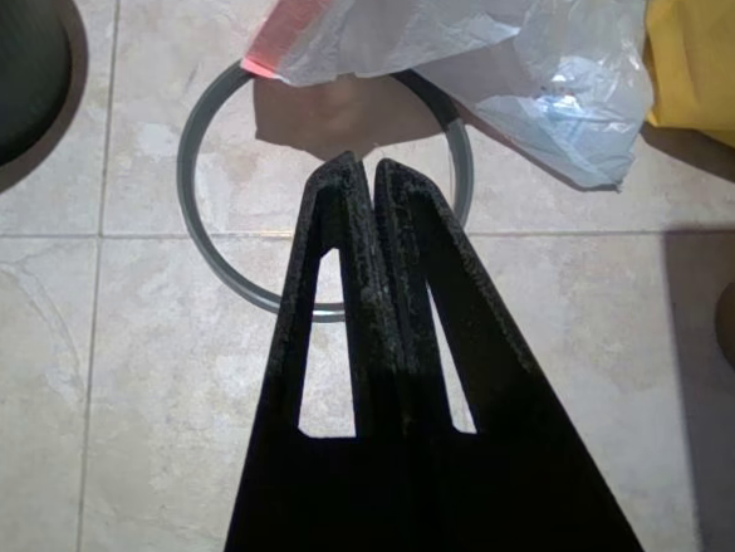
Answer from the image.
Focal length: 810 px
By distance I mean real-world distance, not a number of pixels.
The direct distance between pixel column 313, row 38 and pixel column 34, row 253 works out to 0.329 metres.
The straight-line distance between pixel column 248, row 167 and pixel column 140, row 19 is 0.179 metres.
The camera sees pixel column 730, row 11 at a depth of 0.588 metres.
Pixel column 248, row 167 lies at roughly 0.702 metres from the camera.
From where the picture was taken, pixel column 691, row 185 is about 0.722 metres away.
